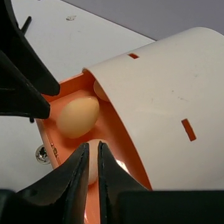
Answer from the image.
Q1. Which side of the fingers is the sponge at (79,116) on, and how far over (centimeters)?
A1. 2.4 centimeters to the left

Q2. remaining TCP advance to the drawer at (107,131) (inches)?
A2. 4.2 inches

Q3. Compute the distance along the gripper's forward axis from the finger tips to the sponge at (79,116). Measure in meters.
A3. 0.104 meters

